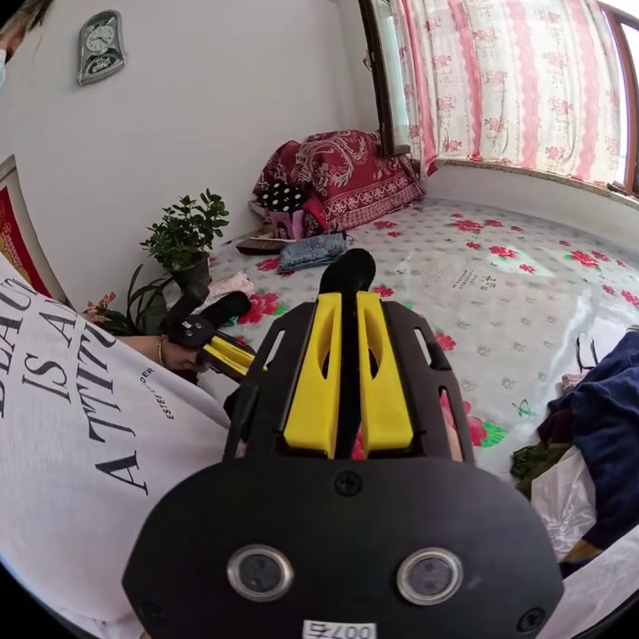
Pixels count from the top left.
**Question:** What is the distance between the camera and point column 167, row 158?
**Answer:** 105.3 cm

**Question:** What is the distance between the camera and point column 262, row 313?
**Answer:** 90.9 cm

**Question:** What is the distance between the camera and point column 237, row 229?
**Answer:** 158.7 cm

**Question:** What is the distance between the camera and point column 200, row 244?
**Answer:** 104.5 cm

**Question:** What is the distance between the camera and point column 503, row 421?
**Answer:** 42.0 cm

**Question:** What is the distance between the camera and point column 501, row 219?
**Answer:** 129.9 cm

